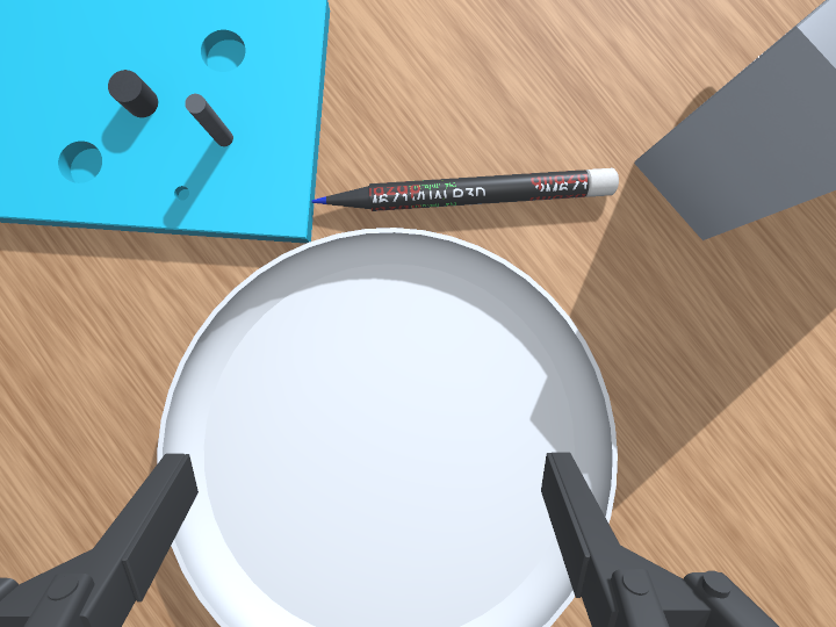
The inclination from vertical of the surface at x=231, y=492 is 90 degrees.
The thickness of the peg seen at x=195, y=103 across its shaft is 0.7 centimetres.
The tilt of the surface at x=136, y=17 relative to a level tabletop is 0 degrees.
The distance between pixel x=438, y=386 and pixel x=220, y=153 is 13.0 centimetres.
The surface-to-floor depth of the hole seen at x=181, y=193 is 0.4 centimetres.
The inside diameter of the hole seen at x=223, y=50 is 1.8 centimetres.
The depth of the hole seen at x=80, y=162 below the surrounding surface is 0.8 centimetres.
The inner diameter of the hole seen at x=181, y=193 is 0.6 centimetres.
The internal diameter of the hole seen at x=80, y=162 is 1.8 centimetres.
